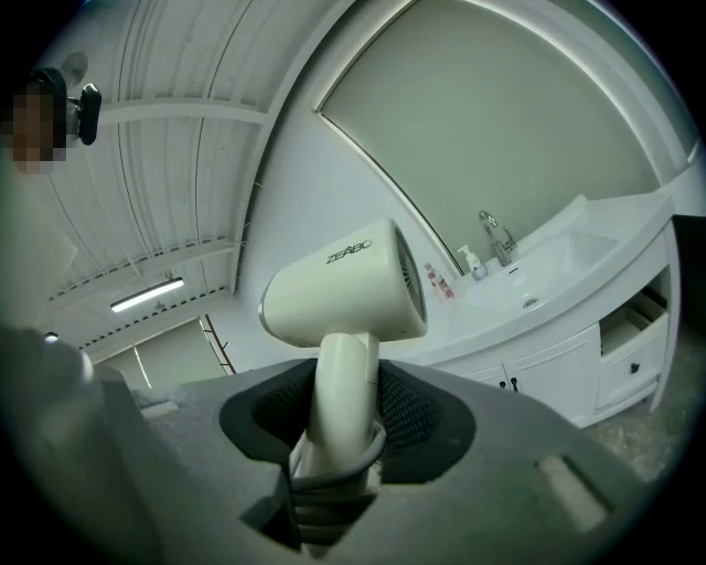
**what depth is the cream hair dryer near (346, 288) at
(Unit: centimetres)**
8.9 cm

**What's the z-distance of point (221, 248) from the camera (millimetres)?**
2139 mm

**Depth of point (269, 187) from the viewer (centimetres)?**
152.4 cm

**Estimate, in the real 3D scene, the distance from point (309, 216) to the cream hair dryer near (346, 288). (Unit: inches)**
54.8 in

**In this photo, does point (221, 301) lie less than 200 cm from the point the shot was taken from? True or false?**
false

